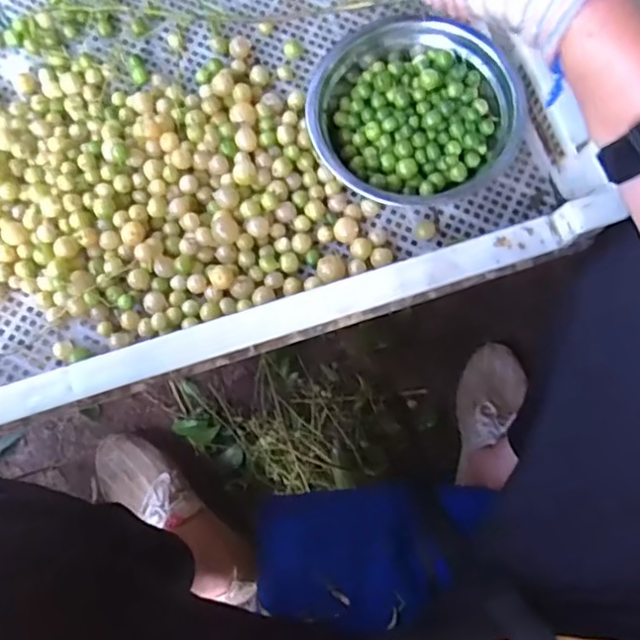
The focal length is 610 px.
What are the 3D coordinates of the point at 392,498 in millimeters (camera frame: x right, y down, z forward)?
(65, 161, 552)

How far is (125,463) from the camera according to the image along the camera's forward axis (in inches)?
27.10

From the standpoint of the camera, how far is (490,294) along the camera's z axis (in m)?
0.766

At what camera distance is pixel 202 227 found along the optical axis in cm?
44.6

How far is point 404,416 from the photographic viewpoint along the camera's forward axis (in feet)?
2.438

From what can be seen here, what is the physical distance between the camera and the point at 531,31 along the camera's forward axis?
0.318 meters

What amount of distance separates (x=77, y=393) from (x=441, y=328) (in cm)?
51.2

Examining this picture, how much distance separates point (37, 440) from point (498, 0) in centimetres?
66.7

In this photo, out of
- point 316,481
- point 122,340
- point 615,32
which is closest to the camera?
point 615,32

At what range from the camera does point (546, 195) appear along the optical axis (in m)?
0.472

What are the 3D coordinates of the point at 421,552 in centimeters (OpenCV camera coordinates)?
(8.8, 20.1, 53.1)

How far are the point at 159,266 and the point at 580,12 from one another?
0.299 m

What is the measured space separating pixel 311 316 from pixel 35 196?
22.5cm

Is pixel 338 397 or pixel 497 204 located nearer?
pixel 497 204

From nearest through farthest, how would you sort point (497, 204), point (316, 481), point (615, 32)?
point (615, 32) → point (497, 204) → point (316, 481)

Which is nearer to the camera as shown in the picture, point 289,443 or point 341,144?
point 341,144

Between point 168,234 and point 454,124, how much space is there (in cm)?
22.3

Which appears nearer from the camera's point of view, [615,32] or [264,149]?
[615,32]

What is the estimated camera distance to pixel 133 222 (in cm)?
43.9

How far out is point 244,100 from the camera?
47.3 cm

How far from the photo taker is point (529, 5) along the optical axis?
12.29 inches

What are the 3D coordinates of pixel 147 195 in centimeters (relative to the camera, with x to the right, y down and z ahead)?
(-13.0, -9.3, 45.9)

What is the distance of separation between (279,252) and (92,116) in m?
0.187
